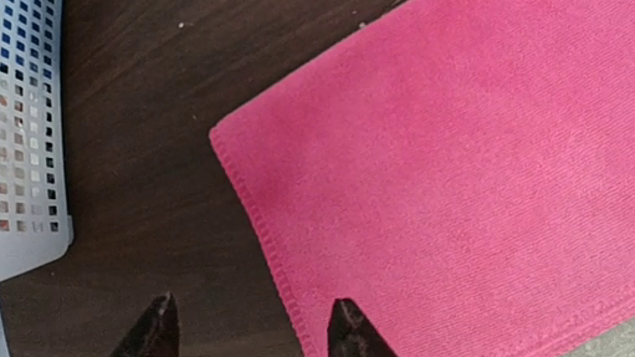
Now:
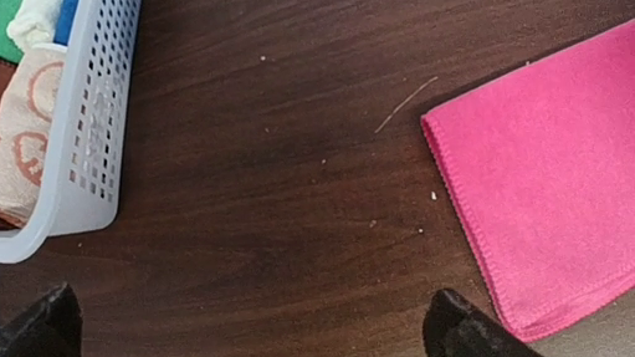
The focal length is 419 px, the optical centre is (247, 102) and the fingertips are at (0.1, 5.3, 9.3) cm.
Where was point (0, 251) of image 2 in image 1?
out of view
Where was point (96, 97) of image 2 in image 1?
[2, 126]
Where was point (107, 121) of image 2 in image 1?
[28, 146]
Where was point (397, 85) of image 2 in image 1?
[343, 23]
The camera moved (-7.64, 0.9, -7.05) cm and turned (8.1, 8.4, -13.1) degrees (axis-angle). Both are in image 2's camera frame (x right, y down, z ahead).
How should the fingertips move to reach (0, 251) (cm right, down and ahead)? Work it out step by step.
In image 1: out of view, so can't triangulate
Estimated depth: about 18.4 cm
Right of the camera: about -13.0 cm
Down from the camera: about 7.8 cm
From the fingertips = (right, down, depth) - fingertips = (-13.0, 7.8, 18.4) - (0.1, 5.3, 9.3) = (-13.1, 2.5, 9.1) cm
If I closed now, would that point be between the fingertips? no
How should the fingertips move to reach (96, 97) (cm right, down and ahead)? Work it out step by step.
In image 1: (2, 126)
Lens distortion: too large to triangulate
Estimated depth: about 26.2 cm
Right of the camera: about -9.9 cm
Down from the camera: about -0.3 cm
From the fingertips = (right, down, depth) - fingertips = (-9.9, -0.3, 26.2) - (0.1, 5.3, 9.3) = (-10.0, -5.6, 16.9) cm
If I closed now, would that point be between the fingertips? no
